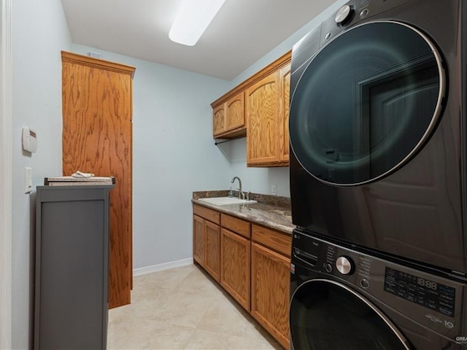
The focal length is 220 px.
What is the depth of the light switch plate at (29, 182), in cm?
108.5
